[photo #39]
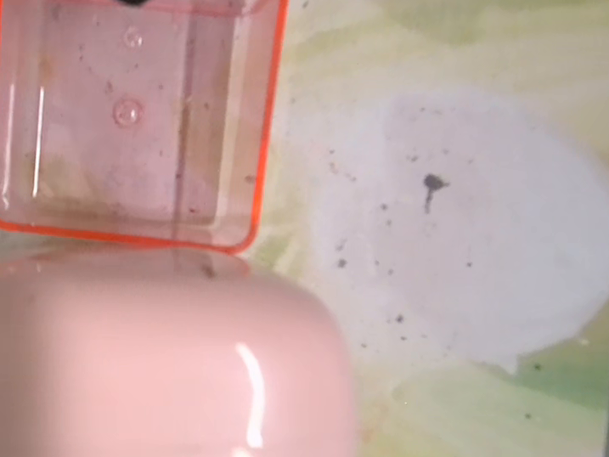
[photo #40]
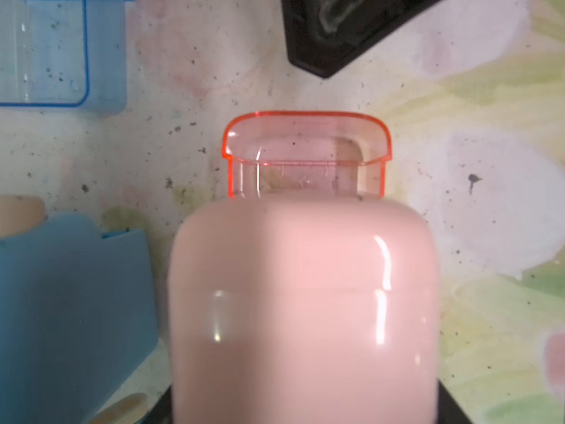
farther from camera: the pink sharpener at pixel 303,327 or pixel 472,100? pixel 472,100
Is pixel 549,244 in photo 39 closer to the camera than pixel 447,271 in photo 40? No
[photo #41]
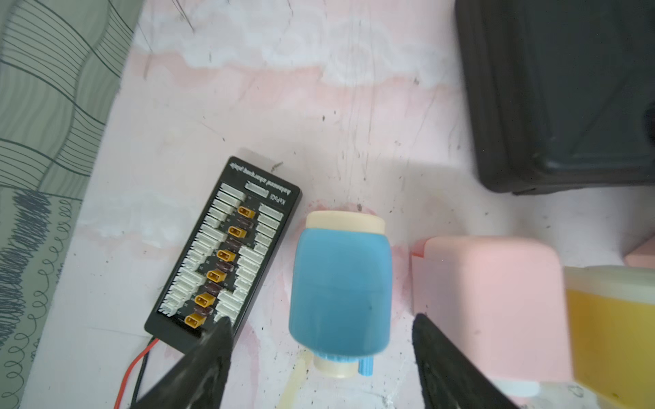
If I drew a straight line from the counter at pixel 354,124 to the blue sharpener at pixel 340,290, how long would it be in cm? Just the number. 15.1
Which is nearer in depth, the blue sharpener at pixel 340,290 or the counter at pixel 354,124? blue sharpener
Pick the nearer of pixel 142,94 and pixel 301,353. pixel 301,353
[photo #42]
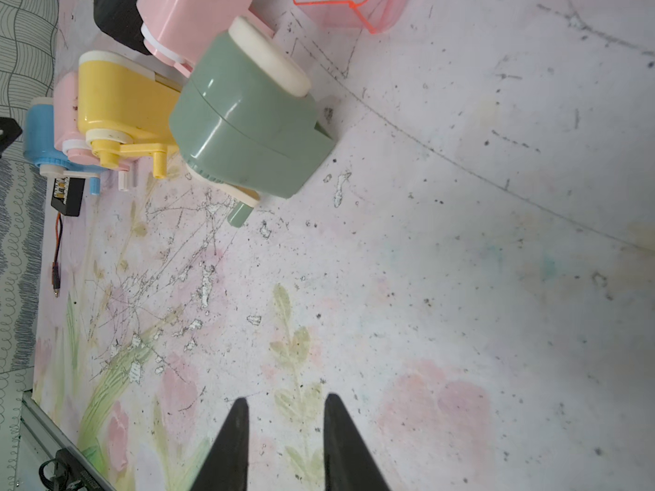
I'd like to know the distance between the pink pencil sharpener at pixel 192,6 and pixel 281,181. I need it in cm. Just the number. 11.8
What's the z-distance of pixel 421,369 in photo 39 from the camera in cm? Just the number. 14.8
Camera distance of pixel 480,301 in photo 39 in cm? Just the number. 15.2
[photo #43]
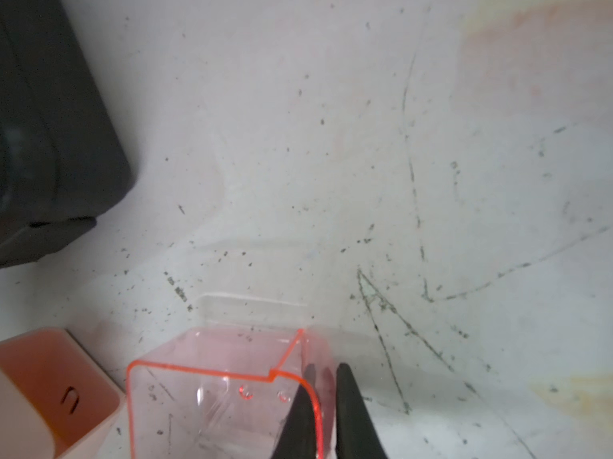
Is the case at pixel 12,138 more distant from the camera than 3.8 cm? Yes
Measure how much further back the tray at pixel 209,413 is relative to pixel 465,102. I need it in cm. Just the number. 3.9
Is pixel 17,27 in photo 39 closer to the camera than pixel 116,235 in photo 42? Yes
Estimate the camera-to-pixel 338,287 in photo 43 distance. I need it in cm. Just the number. 9.8
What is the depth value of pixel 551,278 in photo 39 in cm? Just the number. 15.6
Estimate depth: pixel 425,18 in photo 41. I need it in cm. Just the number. 23.2
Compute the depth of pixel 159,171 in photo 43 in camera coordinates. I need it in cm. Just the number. 11.8
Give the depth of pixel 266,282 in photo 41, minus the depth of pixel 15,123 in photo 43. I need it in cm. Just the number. 11.4
